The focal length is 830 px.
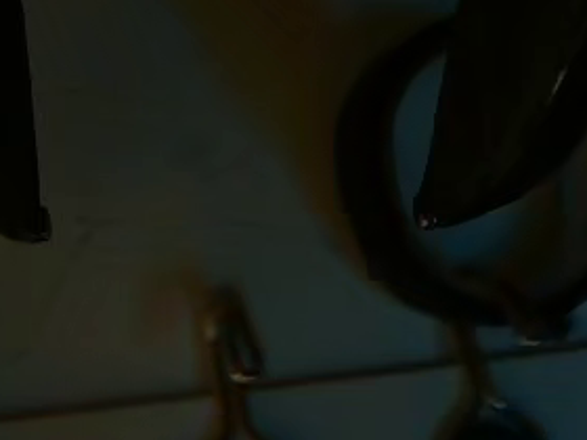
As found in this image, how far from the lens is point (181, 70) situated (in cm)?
12.6

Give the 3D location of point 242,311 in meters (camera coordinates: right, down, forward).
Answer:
(-0.007, 0.013, 0.116)

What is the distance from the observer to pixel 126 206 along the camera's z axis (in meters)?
0.116

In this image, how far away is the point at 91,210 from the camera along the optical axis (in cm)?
11.3

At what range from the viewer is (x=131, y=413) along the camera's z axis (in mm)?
109

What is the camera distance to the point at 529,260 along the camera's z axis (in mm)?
130

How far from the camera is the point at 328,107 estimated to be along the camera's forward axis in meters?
0.125

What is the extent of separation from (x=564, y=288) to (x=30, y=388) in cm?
8.0

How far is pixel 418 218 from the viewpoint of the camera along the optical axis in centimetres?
11.3

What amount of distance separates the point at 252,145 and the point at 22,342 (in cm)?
4.5

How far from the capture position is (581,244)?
13.3 cm

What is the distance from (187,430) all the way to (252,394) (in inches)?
0.42

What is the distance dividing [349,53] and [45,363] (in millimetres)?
62

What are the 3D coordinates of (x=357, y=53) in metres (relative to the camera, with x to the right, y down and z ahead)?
(0.009, -0.024, 0.126)

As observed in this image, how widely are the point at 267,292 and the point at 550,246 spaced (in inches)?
1.74

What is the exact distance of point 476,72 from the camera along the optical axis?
0.100 metres

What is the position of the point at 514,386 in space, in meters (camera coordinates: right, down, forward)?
(0.033, 0.025, 0.130)
